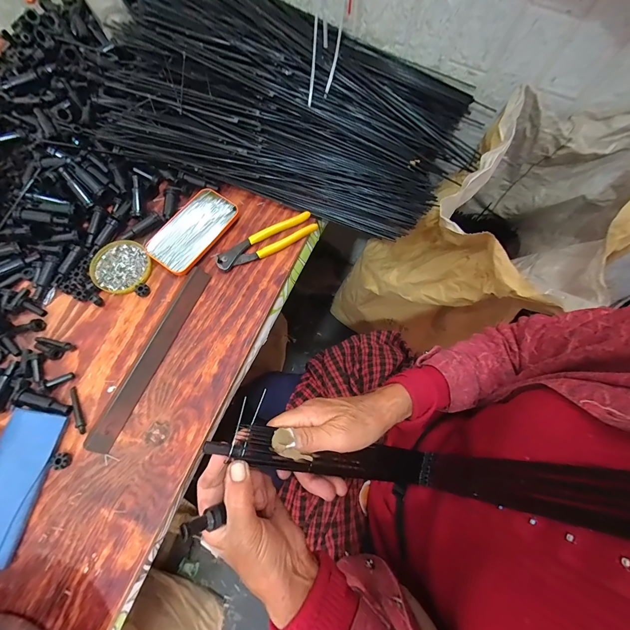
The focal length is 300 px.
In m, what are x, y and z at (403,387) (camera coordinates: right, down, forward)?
(0.094, 0.077, 0.324)

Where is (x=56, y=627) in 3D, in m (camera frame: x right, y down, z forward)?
(-0.277, 0.335, 0.327)

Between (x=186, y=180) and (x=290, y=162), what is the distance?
17.4cm

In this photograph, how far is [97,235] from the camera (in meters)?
0.470

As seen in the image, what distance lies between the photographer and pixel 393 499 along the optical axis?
412mm

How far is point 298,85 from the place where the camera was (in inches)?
19.95

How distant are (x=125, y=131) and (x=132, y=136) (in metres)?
0.016

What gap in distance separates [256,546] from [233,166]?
1.682 feet

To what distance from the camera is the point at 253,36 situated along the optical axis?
505mm

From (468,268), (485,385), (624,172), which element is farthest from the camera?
(624,172)

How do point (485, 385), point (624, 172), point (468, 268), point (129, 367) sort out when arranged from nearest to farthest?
1. point (485, 385)
2. point (129, 367)
3. point (468, 268)
4. point (624, 172)

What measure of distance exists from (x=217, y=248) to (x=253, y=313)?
126mm

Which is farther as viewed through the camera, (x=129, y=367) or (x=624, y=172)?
(x=624, y=172)

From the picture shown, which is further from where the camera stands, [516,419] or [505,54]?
[505,54]

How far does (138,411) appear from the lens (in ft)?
1.320

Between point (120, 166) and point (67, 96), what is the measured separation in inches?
7.24

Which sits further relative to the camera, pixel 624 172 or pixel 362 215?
pixel 624 172

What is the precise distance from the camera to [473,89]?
0.565 m

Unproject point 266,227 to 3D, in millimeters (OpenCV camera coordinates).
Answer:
(-77, -140, 486)

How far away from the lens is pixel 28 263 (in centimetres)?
45.3

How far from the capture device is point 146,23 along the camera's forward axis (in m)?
0.490

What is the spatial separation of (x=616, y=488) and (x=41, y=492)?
55.1 centimetres

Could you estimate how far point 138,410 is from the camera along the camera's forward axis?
1.321 ft
